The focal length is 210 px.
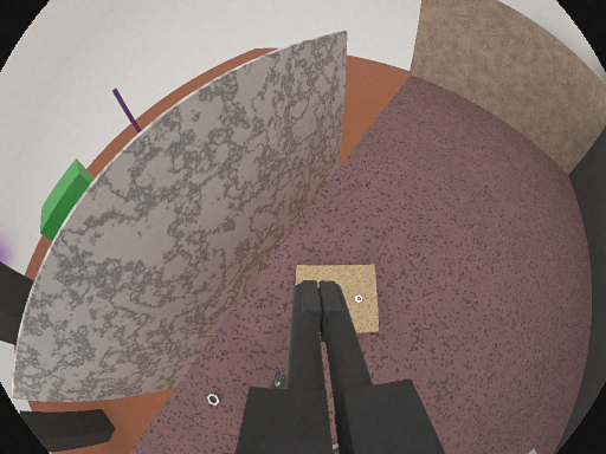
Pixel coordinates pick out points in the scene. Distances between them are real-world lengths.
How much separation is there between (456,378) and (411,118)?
0.675 m

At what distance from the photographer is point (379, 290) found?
0.315 metres

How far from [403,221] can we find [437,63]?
87.4 centimetres

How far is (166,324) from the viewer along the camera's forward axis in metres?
0.671

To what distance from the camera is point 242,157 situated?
2.214 feet

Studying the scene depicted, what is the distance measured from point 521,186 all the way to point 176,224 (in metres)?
1.077

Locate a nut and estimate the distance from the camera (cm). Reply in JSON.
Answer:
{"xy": [212, 401], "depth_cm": 23.2}

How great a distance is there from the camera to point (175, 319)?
2.355 feet

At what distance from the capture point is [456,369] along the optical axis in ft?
0.754

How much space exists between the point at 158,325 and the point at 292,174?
3.057 feet

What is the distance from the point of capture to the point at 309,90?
2.574 ft

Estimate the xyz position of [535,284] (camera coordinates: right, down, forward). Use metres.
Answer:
(0.548, 0.135, 0.264)

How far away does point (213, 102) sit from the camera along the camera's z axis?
0.459 meters

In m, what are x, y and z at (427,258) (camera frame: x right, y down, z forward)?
(0.224, 0.056, 0.332)

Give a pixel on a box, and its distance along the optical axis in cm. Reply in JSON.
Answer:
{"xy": [352, 289], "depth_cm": 30.0}

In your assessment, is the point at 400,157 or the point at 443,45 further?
the point at 443,45

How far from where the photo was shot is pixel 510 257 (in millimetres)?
308

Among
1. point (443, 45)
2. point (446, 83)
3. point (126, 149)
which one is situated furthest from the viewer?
point (446, 83)

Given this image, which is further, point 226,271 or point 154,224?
point 226,271
